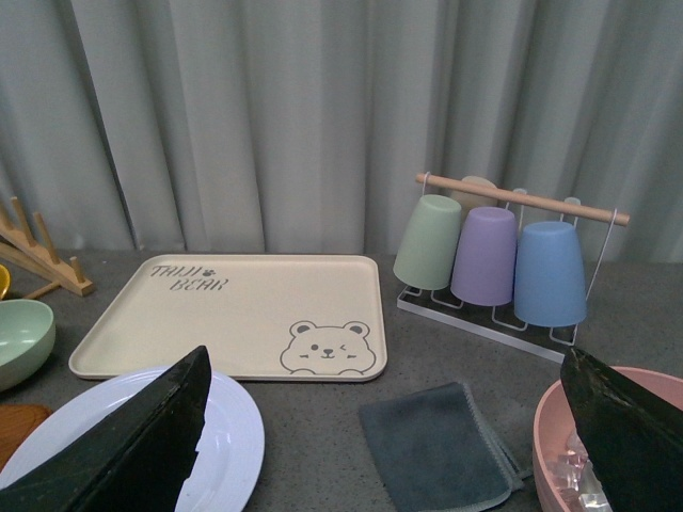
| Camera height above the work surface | 14.4in |
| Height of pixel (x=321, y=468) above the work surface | 0.0in |
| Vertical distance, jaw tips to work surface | 11.6in |
